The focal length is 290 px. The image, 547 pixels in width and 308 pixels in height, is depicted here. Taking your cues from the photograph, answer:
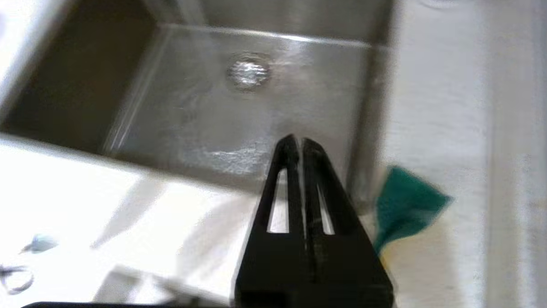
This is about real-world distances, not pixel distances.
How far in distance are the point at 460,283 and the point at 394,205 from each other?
0.278 feet

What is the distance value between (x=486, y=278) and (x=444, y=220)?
5.6 centimetres

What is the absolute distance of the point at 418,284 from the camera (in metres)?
0.253

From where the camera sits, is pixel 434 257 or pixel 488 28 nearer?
pixel 434 257

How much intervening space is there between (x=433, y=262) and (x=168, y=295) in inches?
10.32

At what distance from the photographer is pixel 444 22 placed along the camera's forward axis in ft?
1.234

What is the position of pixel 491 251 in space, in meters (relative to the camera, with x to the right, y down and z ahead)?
(0.194, 0.087, 0.256)

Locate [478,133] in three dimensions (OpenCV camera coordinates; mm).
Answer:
(223, -23, 313)

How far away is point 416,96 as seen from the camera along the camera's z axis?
34.8cm

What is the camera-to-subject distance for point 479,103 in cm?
32.9

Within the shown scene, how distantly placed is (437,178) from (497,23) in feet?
0.702

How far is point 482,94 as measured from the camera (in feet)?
1.094

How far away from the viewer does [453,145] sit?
31.1 cm

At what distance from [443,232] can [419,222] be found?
2.1 cm

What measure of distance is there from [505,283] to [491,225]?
5.0cm

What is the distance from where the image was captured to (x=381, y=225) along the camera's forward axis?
28.5 cm

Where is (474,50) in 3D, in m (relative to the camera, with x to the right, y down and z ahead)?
(0.247, -0.127, 0.355)

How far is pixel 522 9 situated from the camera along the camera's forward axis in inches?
13.03

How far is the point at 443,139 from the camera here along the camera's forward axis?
316 mm
